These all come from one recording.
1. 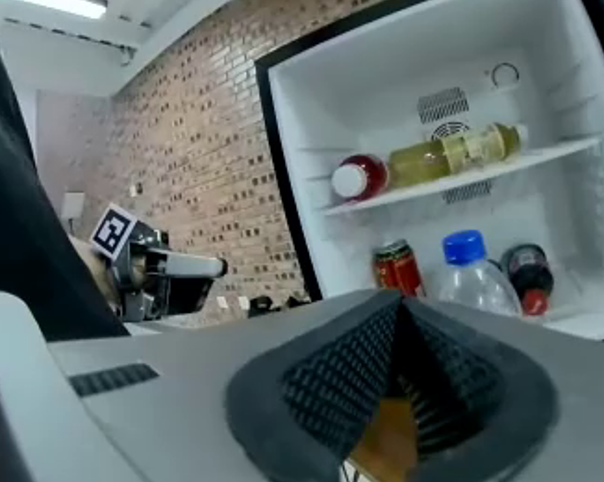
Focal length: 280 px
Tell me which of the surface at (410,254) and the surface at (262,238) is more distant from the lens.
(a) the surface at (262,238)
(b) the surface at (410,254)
a
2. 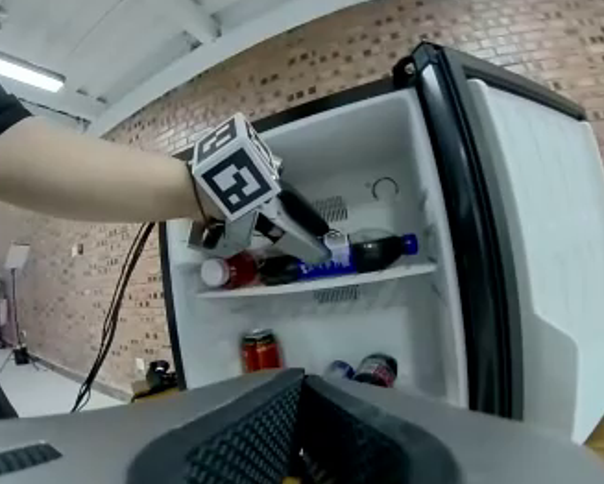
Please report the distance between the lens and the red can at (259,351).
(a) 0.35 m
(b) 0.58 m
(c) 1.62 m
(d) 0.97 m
b
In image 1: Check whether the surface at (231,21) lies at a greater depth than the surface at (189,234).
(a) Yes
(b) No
b
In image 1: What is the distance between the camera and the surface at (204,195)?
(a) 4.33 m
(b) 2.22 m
b
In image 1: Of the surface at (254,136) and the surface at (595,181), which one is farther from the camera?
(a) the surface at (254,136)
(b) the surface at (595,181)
a
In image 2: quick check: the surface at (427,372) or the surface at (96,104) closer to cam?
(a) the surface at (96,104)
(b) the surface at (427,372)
b
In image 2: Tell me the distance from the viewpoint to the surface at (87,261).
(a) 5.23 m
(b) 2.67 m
b
